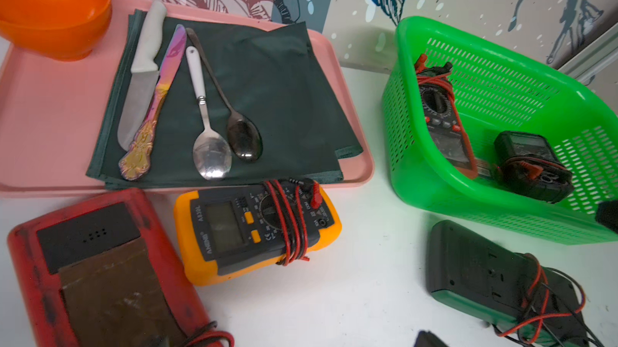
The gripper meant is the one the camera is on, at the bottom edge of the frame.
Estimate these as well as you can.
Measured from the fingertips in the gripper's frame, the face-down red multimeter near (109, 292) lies 119 mm left, 38 mm down and 61 mm forward.
